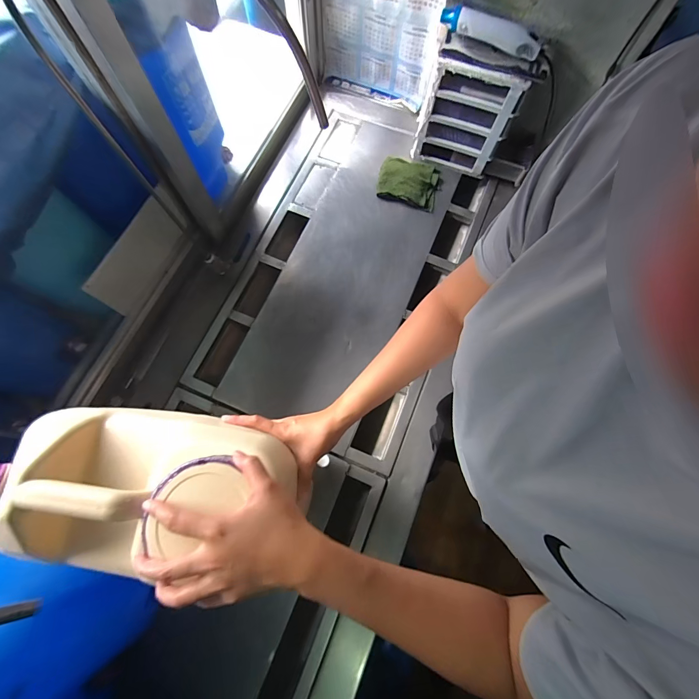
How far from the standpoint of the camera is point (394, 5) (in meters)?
0.875

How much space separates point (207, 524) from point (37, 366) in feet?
2.106

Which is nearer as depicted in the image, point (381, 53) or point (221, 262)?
point (221, 262)

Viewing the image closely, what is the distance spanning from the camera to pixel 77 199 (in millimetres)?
665

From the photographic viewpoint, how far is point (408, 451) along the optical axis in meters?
0.763

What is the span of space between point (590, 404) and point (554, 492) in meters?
0.063

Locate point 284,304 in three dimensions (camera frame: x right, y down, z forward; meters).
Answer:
(-0.160, -0.112, 0.848)

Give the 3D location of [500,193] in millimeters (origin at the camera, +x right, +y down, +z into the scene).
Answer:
(417, -433, 955)

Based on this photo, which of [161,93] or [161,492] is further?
[161,93]

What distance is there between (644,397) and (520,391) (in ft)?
0.250

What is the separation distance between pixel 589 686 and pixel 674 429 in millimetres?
174

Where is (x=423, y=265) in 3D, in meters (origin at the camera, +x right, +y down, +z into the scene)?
(0.191, -0.218, 0.895)

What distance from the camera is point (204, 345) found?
0.819 meters

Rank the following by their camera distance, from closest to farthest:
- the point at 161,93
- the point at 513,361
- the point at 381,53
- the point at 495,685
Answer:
1. the point at 513,361
2. the point at 495,685
3. the point at 161,93
4. the point at 381,53

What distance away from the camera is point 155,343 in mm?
829

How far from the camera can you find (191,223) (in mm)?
815

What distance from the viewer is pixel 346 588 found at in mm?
297

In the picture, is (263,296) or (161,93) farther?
(263,296)

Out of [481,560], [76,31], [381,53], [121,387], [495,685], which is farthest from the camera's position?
[481,560]

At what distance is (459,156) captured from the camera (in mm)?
952

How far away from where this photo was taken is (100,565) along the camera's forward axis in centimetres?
39.7

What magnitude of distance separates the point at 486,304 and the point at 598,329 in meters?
0.101

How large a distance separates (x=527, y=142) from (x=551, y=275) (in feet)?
2.967
